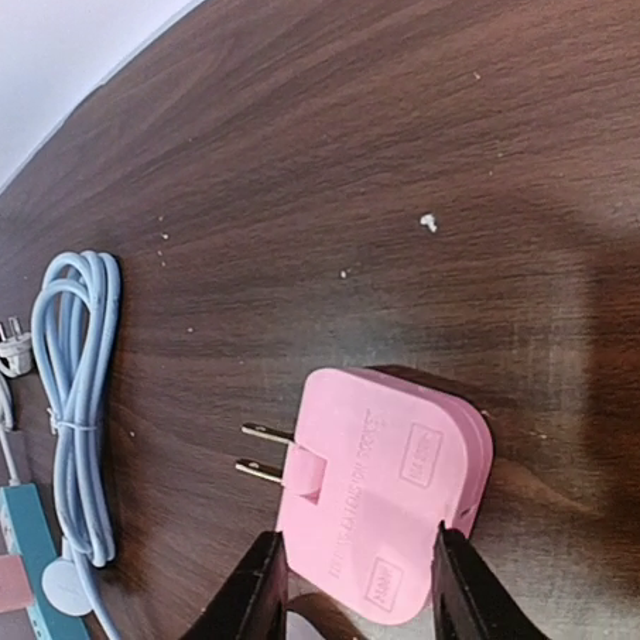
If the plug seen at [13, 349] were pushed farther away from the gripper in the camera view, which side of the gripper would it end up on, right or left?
left
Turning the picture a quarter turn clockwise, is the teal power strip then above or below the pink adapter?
above
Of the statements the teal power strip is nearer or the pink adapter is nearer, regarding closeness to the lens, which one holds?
the pink adapter is nearer
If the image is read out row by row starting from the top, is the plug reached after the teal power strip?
no
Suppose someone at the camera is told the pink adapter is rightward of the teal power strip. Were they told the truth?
yes
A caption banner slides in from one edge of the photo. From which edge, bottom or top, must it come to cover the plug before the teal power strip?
top
